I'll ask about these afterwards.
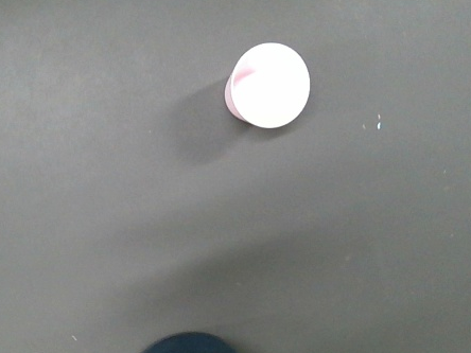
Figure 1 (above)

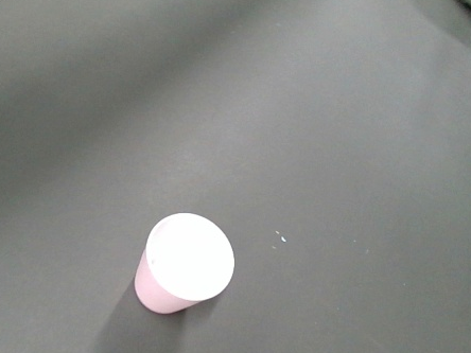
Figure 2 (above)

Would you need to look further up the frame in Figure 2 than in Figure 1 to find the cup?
No
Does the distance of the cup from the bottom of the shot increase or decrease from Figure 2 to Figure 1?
Increase
